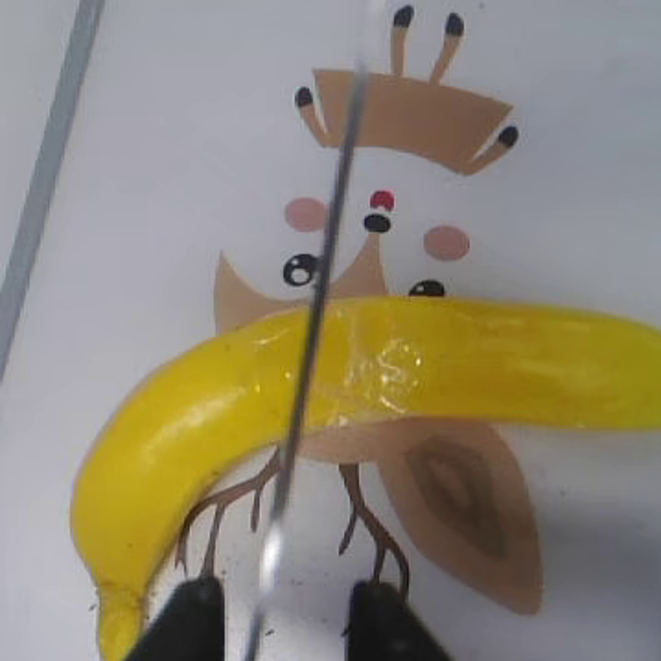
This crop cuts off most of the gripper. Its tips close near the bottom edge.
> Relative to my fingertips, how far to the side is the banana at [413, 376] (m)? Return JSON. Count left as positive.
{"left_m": -0.035}
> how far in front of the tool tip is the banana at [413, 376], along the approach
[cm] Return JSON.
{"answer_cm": 12.9}
